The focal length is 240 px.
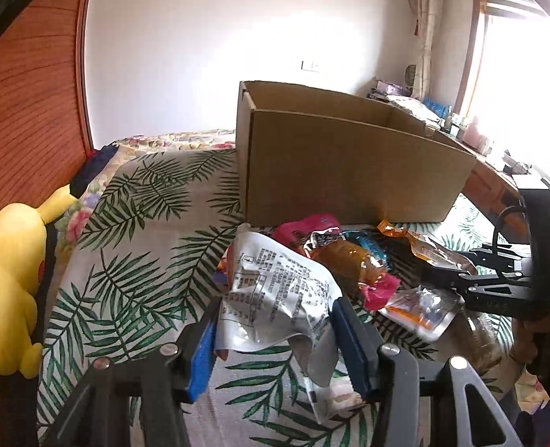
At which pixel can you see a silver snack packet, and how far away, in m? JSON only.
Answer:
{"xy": [276, 293], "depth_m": 0.098}

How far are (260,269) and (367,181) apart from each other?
0.174 m

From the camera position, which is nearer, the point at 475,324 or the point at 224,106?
the point at 475,324

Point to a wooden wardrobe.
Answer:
(21, 109)

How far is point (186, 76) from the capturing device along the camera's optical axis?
1558 mm

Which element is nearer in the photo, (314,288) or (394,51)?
(314,288)

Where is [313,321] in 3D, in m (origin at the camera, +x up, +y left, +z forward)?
(-0.040, -0.016, 0.093)

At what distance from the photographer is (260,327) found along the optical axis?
93mm

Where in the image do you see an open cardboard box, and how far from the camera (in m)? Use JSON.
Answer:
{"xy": [346, 172], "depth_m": 0.222}

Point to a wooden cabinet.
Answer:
[488,184]

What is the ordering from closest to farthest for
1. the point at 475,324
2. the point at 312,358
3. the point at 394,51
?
the point at 312,358, the point at 475,324, the point at 394,51

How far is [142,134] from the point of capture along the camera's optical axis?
1750 millimetres

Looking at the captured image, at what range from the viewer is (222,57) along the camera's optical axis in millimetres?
1536

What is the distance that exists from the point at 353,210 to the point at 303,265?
166mm

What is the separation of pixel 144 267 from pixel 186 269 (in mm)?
40

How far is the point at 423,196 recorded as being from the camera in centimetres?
26.5

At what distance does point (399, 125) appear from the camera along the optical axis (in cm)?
39.4

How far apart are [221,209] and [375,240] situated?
179mm

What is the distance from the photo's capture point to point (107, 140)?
65.52 inches

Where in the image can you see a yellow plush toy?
[0,286]

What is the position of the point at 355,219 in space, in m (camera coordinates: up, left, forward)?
(0.005, -0.093, 0.271)

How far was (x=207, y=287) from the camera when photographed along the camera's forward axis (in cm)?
18.7
